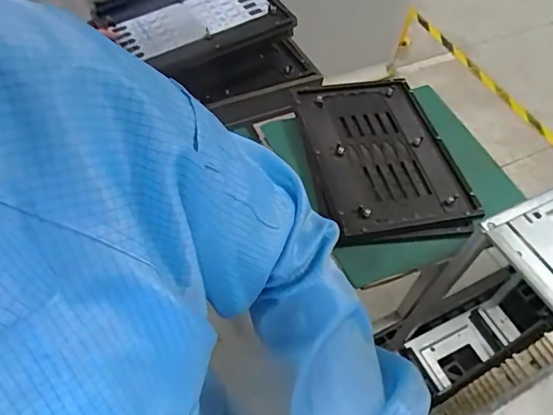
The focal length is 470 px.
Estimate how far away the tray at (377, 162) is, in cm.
80.0
